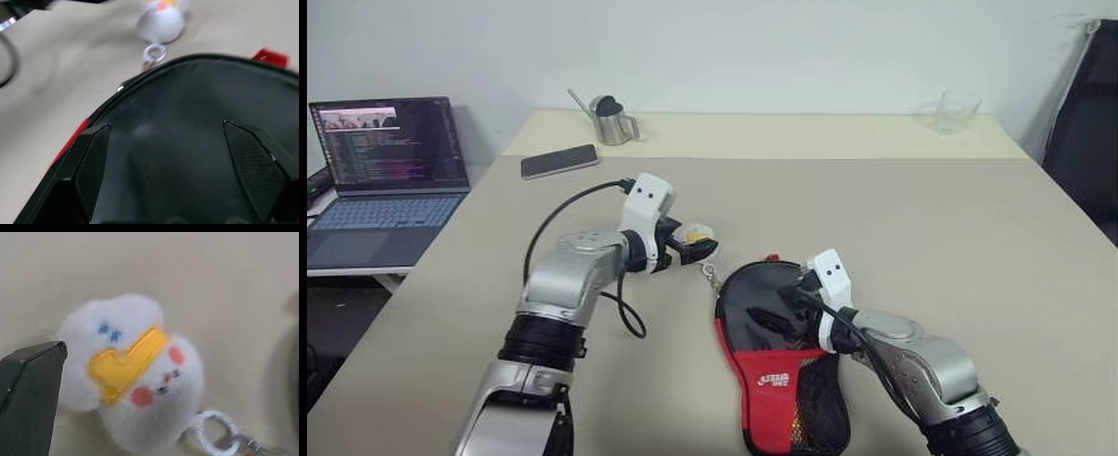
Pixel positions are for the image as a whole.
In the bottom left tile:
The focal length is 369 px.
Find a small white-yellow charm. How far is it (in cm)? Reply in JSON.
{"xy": [131, 371], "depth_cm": 15.1}
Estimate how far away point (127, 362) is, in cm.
15.1
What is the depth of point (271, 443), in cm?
15.6
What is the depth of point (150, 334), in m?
0.16
